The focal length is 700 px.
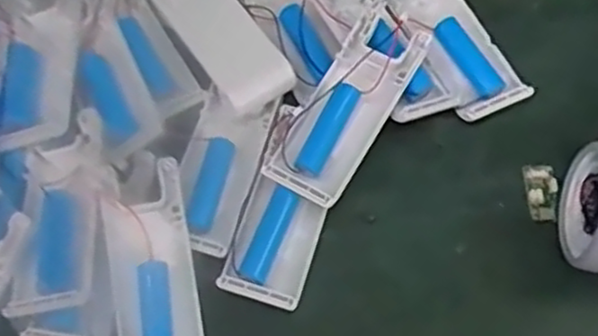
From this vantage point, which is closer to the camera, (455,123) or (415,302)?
(415,302)

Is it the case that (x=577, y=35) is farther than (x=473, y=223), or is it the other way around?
(x=577, y=35)

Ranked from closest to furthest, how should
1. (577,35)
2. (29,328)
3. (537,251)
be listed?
(29,328), (537,251), (577,35)

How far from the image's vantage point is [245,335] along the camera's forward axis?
1.073 ft

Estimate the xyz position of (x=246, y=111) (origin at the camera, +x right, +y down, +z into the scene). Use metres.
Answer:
(-0.027, -0.030, 0.370)

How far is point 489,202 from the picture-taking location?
1.197 feet

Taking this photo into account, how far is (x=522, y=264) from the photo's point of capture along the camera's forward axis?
34.7 centimetres

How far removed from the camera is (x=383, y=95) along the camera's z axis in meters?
0.36

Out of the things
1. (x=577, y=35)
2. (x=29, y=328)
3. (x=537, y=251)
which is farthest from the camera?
(x=577, y=35)

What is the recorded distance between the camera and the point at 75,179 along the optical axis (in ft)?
1.10

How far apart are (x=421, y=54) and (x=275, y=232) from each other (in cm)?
11.7

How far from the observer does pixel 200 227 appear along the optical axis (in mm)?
337

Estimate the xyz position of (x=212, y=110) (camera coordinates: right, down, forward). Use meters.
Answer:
(-0.046, -0.031, 0.373)

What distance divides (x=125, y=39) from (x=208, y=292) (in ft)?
0.48

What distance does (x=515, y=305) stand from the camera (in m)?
0.34

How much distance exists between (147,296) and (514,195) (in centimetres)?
19.0

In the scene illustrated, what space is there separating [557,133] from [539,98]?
0.85 inches

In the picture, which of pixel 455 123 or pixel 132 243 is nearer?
pixel 132 243

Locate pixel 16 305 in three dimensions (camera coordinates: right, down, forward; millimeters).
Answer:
(-126, 61, 303)

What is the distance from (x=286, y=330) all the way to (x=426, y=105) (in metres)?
0.14

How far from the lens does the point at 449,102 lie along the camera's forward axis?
1.244 ft

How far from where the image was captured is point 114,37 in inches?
14.82

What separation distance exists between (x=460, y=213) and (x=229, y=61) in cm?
14.2
